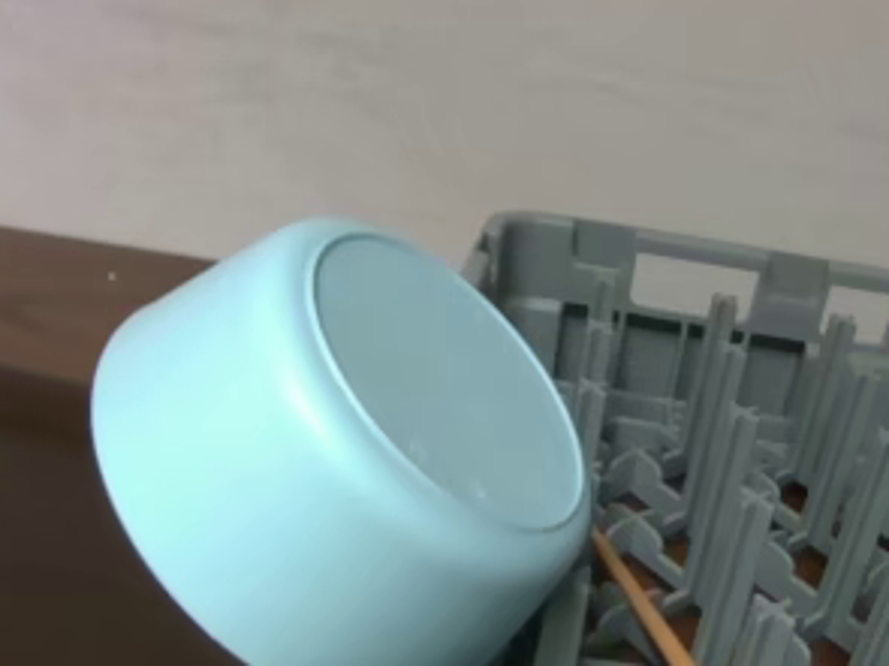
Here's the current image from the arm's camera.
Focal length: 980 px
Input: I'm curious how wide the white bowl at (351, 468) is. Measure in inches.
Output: 4 inches
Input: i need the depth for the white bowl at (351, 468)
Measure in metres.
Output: 0.18 metres
